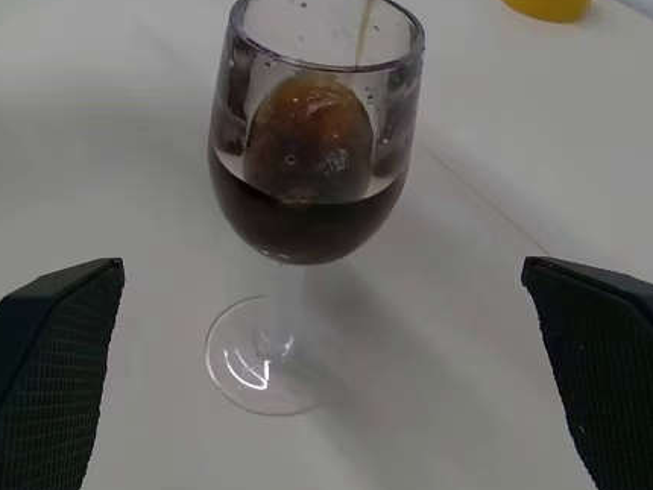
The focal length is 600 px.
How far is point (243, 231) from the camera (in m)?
0.217
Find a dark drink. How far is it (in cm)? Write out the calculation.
Position in the image: (302, 234)
Endpoints: (219, 202), (382, 221)
Apparent span = √((382 - 219)² + (221 - 202)²) = 164 px
Real span ≈ 5.9 cm
Distance = focal length · real span / apparent span = 600 · 5.9 / 164 = 21.6 cm
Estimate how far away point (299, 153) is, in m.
0.186
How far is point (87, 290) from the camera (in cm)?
8.6
